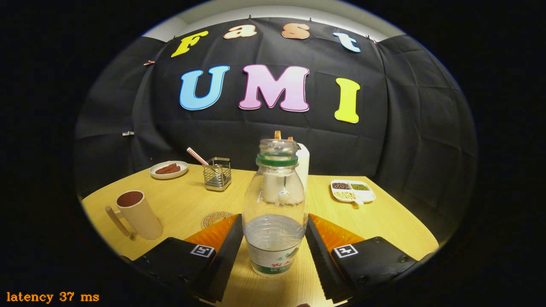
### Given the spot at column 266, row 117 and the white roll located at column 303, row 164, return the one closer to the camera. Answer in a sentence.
The white roll located at column 303, row 164 is nearer the lens.

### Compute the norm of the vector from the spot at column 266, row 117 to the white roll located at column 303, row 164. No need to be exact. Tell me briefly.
Looks like 0.41 meters.

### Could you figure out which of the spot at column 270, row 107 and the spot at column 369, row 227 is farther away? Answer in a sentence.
It would be the spot at column 270, row 107.

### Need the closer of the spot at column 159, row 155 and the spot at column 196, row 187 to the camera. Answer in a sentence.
Pretty sure it's the spot at column 196, row 187.

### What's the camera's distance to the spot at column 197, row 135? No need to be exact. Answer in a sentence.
It's roughly 0.68 meters from the lens.

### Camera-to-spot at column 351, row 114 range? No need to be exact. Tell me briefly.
Approximately 0.63 meters.

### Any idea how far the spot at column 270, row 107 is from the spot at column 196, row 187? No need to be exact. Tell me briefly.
Close to 0.51 meters.

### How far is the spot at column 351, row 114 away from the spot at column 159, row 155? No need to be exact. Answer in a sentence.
It comes to 1.27 meters.

